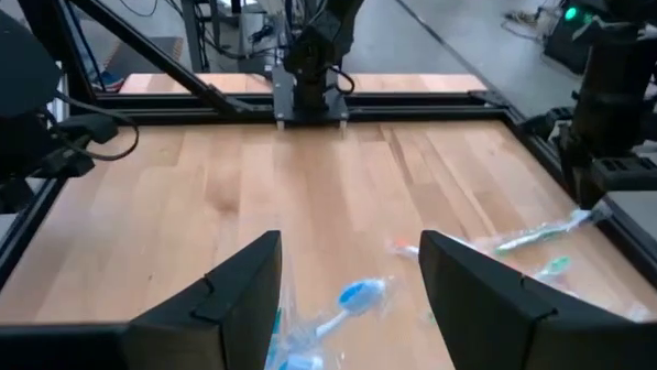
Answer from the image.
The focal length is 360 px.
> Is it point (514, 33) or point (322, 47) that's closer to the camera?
Point (322, 47)
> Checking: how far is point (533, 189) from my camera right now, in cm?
53.0 centimeters
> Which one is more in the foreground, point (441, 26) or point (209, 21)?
Point (209, 21)
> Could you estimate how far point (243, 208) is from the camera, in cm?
45.8 centimeters
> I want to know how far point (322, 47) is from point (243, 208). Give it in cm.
26.3 centimeters
